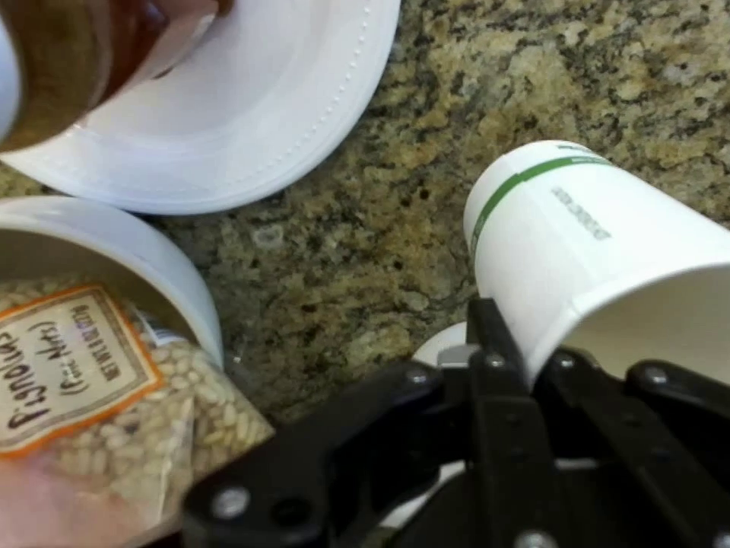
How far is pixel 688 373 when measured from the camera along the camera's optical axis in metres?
0.117

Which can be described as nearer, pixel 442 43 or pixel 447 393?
pixel 447 393

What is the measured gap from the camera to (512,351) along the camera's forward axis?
0.457 feet

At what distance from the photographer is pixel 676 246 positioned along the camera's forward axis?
5.06 inches

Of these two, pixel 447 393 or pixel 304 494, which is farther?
pixel 447 393

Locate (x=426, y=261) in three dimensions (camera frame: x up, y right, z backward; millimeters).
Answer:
(6, 29, -265)

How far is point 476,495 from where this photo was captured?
8.3cm

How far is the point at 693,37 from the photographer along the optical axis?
21.6cm

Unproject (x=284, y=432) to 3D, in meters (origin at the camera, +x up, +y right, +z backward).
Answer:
(-0.029, -0.014, -0.102)

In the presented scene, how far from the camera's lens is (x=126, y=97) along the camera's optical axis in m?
0.222

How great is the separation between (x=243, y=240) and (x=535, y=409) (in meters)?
0.186

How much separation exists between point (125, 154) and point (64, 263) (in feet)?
0.161

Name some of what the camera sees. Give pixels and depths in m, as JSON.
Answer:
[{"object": "paper cup", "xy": [610, 247], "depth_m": 0.136}]

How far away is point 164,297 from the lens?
0.219 meters

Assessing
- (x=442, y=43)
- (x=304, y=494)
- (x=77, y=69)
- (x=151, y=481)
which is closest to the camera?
(x=304, y=494)

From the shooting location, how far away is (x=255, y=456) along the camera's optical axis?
0.096m

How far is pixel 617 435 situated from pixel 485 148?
0.166 meters

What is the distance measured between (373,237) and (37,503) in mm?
158
